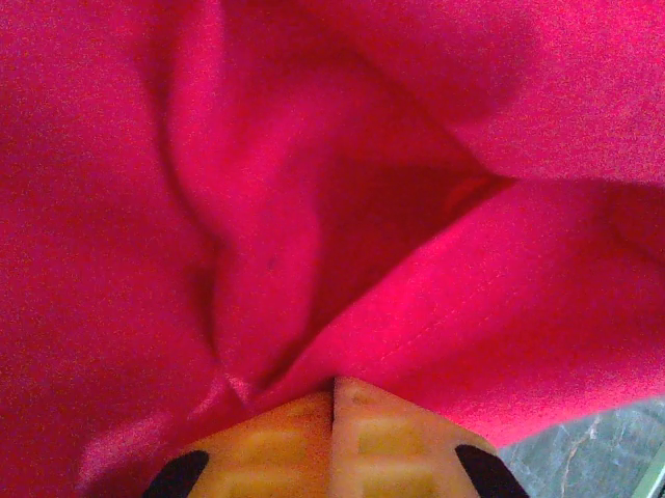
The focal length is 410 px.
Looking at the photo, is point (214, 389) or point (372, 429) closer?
point (372, 429)

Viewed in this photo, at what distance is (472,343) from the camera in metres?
0.117

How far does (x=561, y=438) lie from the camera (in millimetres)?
248

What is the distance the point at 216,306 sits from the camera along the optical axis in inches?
3.81

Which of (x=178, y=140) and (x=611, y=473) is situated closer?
(x=178, y=140)

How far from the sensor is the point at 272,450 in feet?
0.236

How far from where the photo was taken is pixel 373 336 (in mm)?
103

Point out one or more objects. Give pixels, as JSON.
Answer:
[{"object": "red cloth", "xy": [343, 239]}]

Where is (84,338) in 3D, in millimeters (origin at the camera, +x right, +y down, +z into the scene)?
(-55, 20, 92)

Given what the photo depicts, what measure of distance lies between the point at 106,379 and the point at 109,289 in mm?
21

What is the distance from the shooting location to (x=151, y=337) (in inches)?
3.79

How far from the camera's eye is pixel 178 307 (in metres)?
0.098

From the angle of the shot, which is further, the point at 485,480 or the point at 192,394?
the point at 192,394

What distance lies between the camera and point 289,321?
0.099 m

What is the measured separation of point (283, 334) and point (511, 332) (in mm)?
69

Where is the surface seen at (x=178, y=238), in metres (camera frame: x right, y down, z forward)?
(-0.036, -0.003, 0.098)

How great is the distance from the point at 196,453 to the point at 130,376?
0.040 meters
